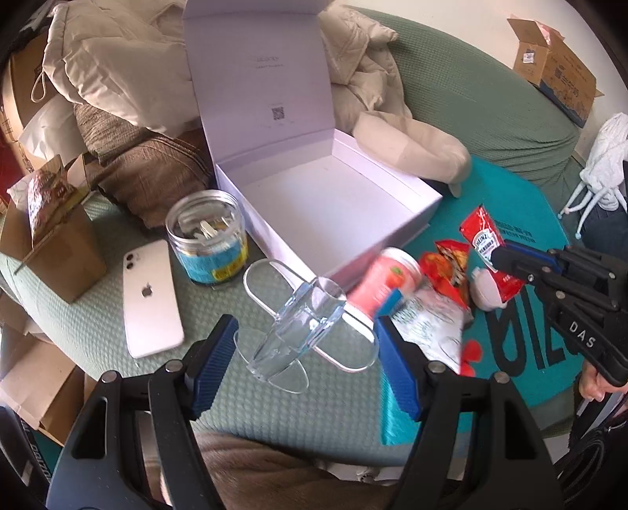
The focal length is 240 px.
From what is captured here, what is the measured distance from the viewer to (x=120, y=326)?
211 mm

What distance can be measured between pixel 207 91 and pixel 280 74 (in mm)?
111

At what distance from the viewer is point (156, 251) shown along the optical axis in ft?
0.881

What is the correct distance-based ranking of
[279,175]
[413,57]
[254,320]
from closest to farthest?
[254,320], [279,175], [413,57]

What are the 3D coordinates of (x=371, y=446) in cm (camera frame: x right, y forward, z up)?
(6.3, 17.0, -18.8)

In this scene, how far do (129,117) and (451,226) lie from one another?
0.467 meters

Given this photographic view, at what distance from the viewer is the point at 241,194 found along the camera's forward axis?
0.267 m

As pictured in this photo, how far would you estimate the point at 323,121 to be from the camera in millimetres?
358

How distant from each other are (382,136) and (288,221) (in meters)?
0.175

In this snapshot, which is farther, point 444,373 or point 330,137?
point 330,137

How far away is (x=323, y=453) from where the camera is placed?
0.166 m

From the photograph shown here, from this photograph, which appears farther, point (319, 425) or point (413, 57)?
point (413, 57)

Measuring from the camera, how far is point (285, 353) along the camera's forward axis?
0.116 metres

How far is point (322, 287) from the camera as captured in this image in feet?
0.399

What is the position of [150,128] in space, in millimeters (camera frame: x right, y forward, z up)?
(-175, 204, 138)

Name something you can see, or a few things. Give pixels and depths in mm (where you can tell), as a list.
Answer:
- small white ball [484, 290]: 255 mm
- white iPhone [149, 298]: 232 mm
- cardboard box [51, 243]
- pink tube [381, 283]: 223 mm
- brown cushion [153, 177]: 266 mm
- white snack bag [432, 326]: 199 mm

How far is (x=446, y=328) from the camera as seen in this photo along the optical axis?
0.193 m

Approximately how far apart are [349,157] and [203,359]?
1.284 ft
